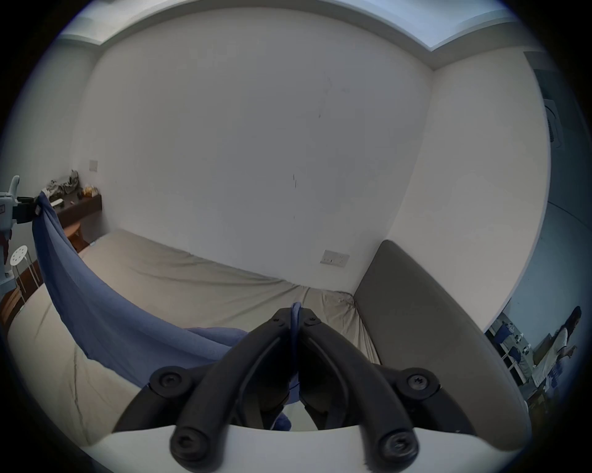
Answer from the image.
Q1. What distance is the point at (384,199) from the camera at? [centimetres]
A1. 96.6

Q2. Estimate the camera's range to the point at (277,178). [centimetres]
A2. 91.2

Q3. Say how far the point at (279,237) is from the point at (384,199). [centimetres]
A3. 68.6

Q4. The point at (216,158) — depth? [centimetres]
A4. 85.0

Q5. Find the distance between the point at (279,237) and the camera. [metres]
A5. 1.044

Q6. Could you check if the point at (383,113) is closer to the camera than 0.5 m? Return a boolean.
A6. False

